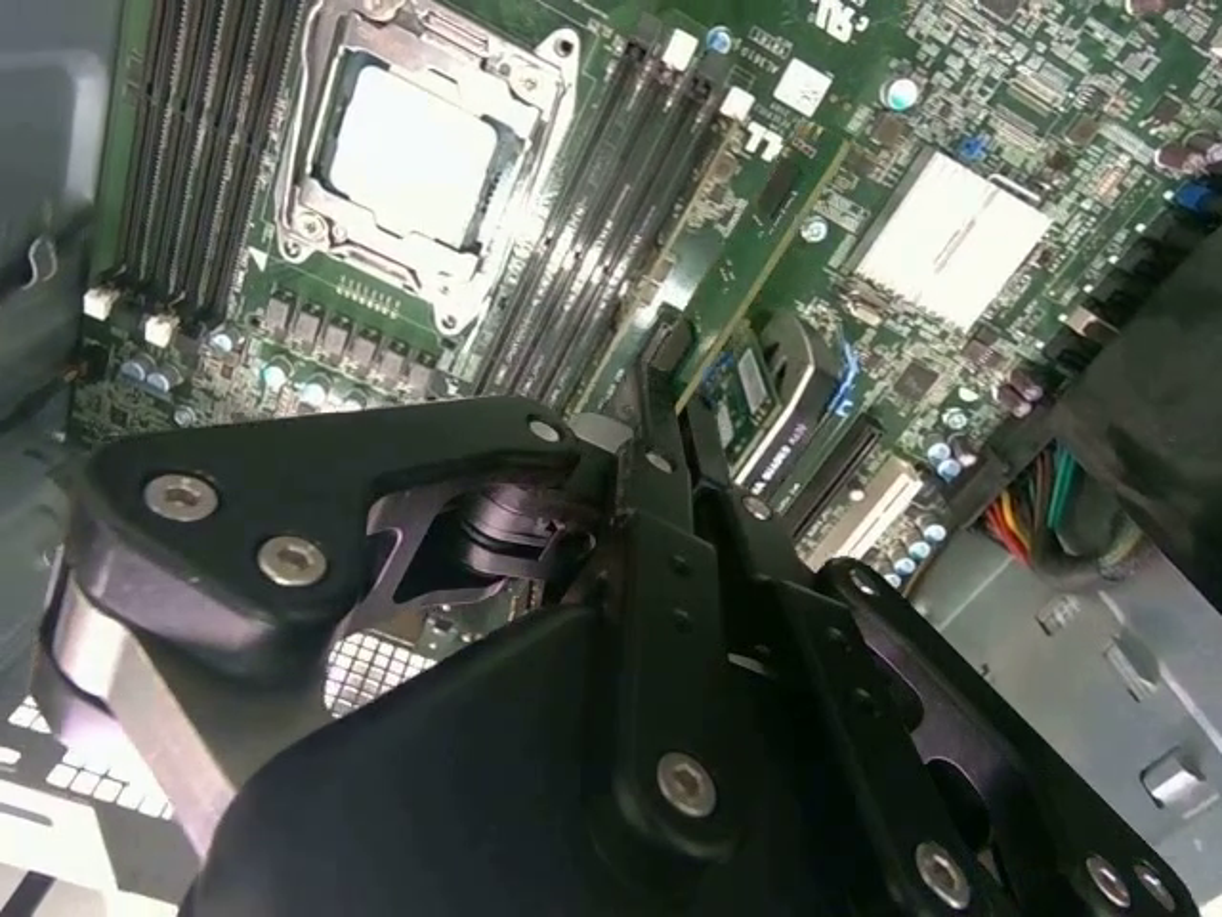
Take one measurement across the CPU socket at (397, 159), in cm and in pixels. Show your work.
Real span ≈ 8.0 cm
Edge pixels: (285, 137), (541, 188)
Span in the image = sqrt((541 - 285)^2 + (188 - 137)^2) = 261 px
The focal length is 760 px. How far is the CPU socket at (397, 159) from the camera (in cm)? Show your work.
Depth = focal length * real span / span in the image = 760 * 8.0 / 261 = 23.3 cm
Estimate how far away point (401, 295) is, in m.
0.256
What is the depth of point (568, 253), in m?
0.245
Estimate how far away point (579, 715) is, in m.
0.076
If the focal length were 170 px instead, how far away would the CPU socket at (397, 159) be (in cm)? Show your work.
Depth = focal length * real span / span in the image = 170 * 8.0 / 261 = 5.2 cm
